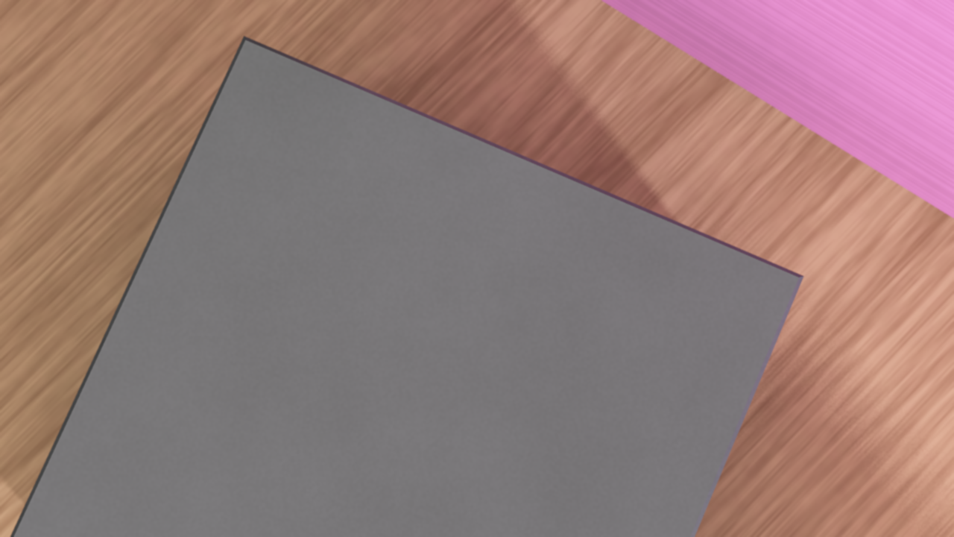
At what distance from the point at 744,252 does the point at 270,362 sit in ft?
0.29

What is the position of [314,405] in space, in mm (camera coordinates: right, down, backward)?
(-30, 25, -414)

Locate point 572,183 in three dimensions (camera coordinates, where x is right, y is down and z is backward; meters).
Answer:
(0.018, -0.016, -0.420)

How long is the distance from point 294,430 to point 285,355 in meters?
0.01

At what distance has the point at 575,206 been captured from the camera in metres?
0.42

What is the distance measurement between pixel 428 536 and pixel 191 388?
51 mm

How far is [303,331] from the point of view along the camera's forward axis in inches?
16.37

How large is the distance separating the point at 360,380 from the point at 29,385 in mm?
106

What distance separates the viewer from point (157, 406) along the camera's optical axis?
41.4cm

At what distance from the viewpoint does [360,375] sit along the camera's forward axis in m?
0.41

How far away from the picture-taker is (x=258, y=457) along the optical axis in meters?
0.41

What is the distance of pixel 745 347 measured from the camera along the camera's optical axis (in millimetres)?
415

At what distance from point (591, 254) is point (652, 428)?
3.4 cm

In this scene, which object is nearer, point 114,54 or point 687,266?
point 687,266

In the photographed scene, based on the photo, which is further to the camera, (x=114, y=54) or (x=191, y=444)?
(x=114, y=54)

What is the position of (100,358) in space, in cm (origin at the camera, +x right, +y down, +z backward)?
(-6.9, 1.6, -41.5)

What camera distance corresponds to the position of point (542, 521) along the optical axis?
41.0cm

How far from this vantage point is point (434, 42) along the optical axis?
1.643ft

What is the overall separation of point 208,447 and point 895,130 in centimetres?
15.6

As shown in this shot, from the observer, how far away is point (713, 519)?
1.590 ft
